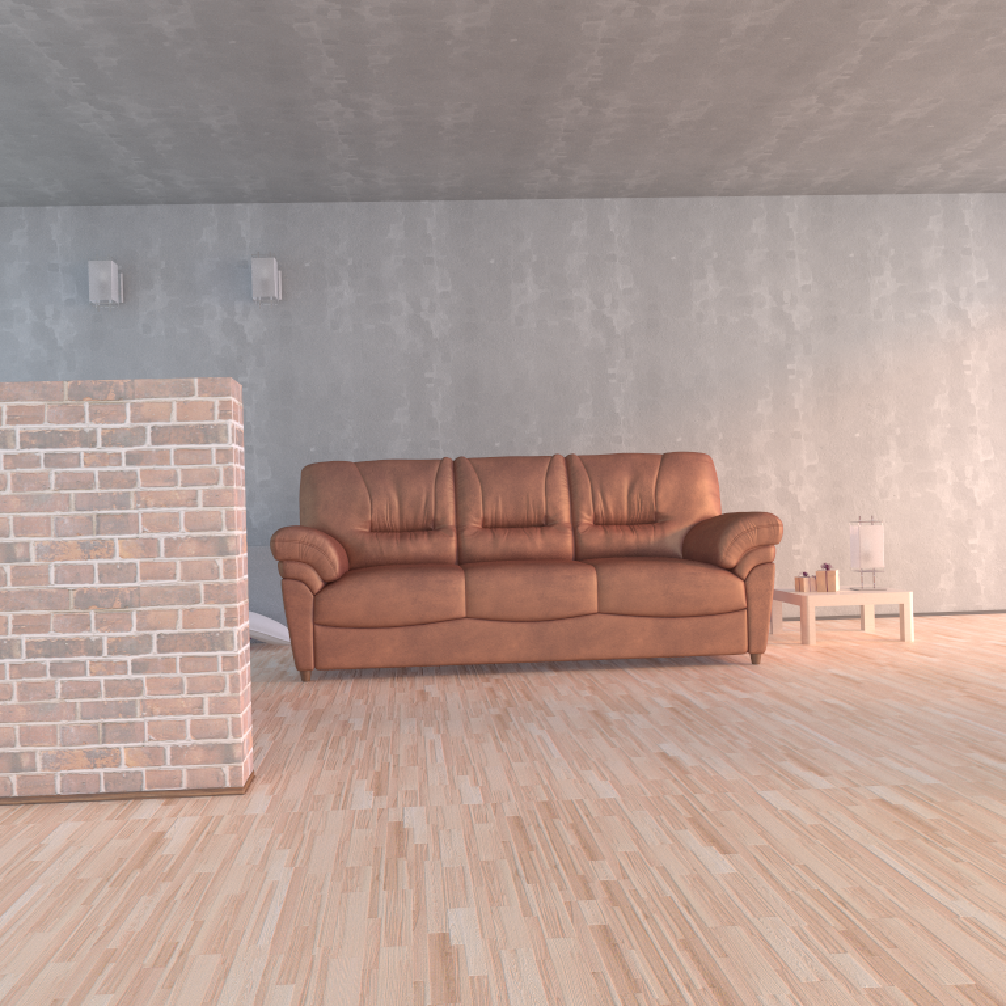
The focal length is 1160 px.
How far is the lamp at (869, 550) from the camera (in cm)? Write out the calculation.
Endpoints: (872, 520), (873, 588)
Actual size ≈ 34.1 cm
Apparent size = √((873 - 872)² + (588 - 520)²) = 68 px
Depth = focal length · actual size / apparent size = 1160 · 34.1 / 68 = 581.7 cm
